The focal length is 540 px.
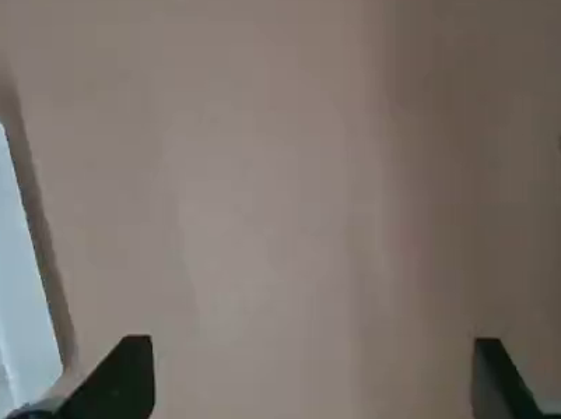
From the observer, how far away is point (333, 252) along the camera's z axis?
2.029ft

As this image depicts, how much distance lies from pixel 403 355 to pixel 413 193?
0.192m

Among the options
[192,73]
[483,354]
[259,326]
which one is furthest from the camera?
[259,326]

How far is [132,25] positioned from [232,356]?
390 mm

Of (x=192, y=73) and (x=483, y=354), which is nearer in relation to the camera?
(x=483, y=354)

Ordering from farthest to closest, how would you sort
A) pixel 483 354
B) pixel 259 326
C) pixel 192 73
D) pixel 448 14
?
pixel 259 326 > pixel 192 73 > pixel 448 14 > pixel 483 354

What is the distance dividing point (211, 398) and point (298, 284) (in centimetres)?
17.4

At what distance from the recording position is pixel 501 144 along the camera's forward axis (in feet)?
1.887

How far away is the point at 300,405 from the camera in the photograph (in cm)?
65.8

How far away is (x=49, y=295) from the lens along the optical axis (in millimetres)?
664

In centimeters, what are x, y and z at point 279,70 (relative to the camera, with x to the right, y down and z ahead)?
(-0.1, -15.2, 58.7)

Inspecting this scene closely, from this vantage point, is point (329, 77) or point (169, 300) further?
point (169, 300)

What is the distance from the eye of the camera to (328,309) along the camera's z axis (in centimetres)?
63.2

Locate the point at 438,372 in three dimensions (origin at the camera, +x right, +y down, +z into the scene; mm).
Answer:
(186, 191, 632)

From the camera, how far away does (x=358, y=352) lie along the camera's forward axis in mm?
638

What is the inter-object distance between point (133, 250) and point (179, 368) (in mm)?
149

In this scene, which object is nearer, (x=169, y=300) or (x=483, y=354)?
(x=483, y=354)

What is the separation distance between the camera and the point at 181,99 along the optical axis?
60.5 cm

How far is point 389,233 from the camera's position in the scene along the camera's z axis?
0.608m

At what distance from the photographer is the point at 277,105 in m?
0.594

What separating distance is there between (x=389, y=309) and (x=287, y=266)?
0.419ft

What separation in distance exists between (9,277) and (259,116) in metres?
0.307

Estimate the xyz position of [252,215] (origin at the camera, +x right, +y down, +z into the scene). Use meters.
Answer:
(-0.030, 0.006, 0.620)
